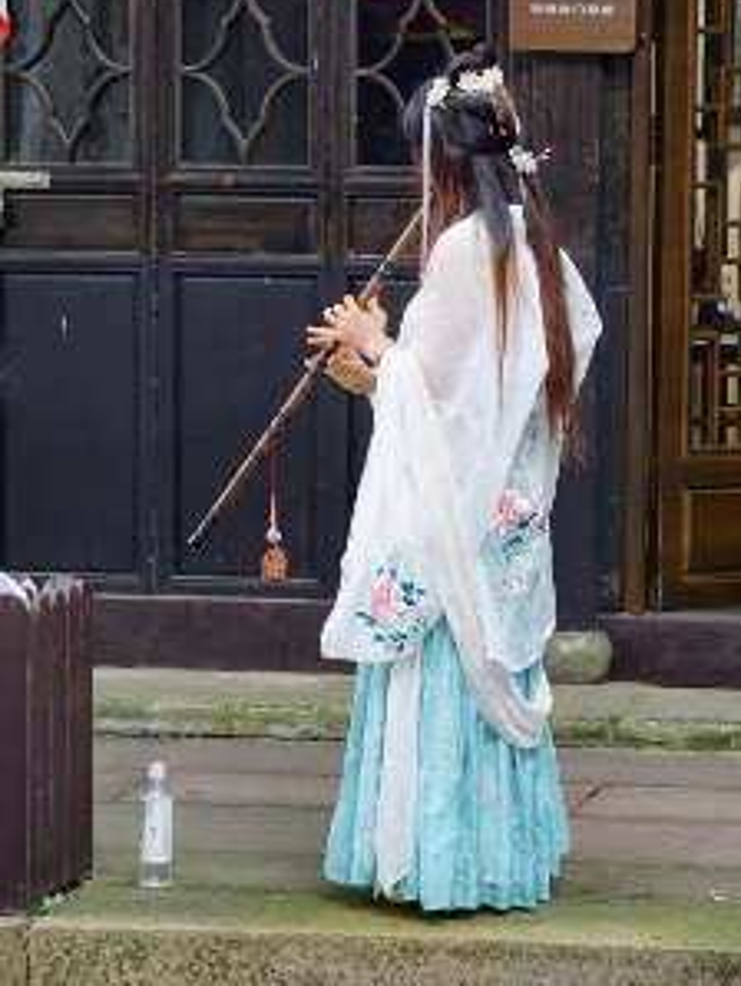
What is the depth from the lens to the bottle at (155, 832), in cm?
820.4
